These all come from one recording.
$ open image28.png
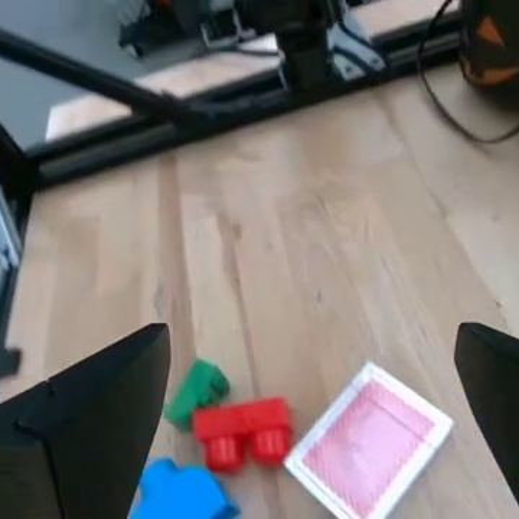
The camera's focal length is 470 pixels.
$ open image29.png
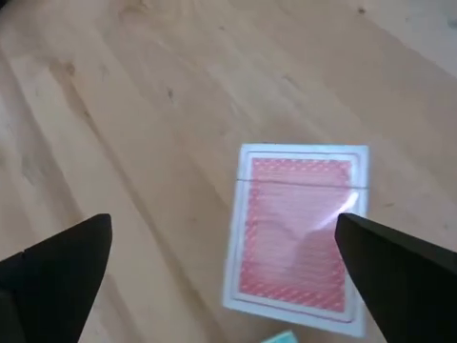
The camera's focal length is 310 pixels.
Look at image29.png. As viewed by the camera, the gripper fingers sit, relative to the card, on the left.
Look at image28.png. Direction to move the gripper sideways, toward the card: right.
